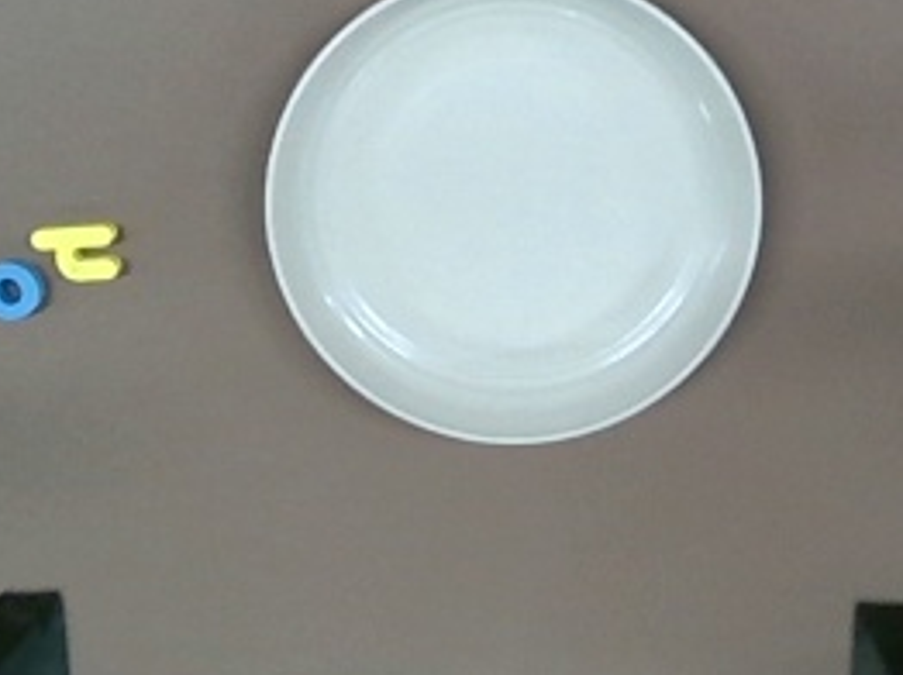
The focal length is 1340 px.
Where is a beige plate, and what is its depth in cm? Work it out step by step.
Position in the image: (511, 204)
Edge pixels: (263, 206), (763, 206)
Size in the image = 763 - 263 = 500 px
Physical size ≈ 20.0 cm
Depth = focal length × physical size / size in the image = 1340 × 20.0 / 500 = 53.6 cm
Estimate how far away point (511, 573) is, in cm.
59.2
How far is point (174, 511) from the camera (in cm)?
58.3
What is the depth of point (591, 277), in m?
0.56
